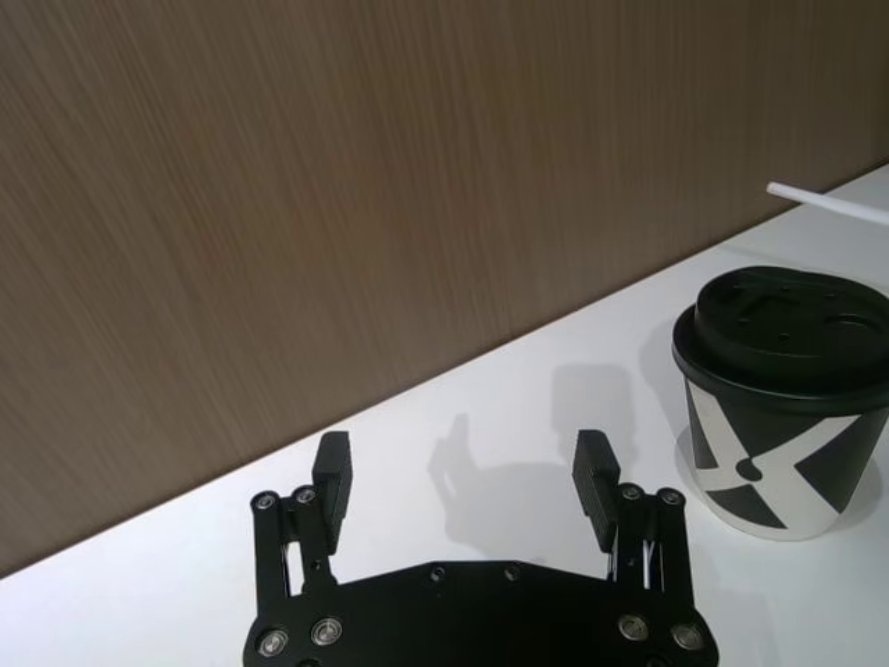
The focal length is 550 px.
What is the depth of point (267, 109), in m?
0.310
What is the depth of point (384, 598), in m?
0.120
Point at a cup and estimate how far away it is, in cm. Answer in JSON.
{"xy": [785, 402], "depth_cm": 20.0}
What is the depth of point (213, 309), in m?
0.339
